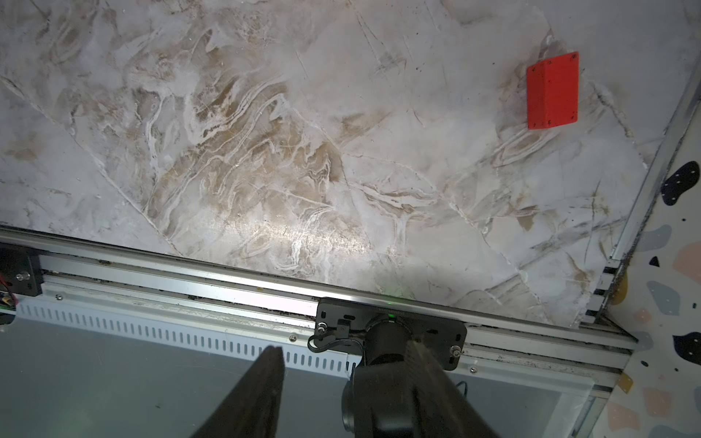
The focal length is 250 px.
how far do I still have to push forward to be even with the red plastic block located at [553, 75]
Answer in cm. -> Around 19.7cm to go.
How much lateral travel brings the tool tip in line with the red plastic block located at [553, 75], in cm? -> For the red plastic block located at [553, 75]: 19.0cm right.
Before grasping, in my camera's picture, do I need to go up or down to point straight at the red plastic block located at [553, 75]? -> Shift up, then it points at the red plastic block located at [553, 75].
